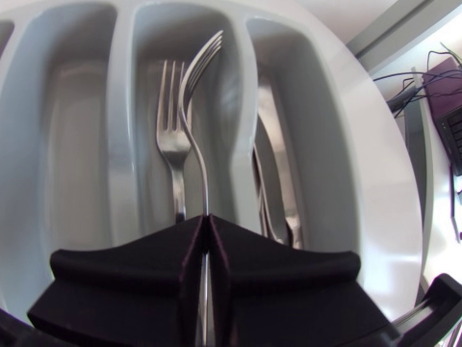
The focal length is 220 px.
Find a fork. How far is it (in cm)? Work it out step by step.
Position in the image: (171, 139)
Edge pixels: (157, 142), (188, 140)
Size in the image = √((188 - 157)² + (142 - 140)²) = 31 px
Actual size ≈ 1.9 cm
Distance from the camera = focal length × actual size / size in the image = 220 × 1.9 / 31 = 13.5 cm
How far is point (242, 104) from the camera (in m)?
0.11
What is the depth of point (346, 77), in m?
0.23
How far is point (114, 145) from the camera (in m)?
0.10
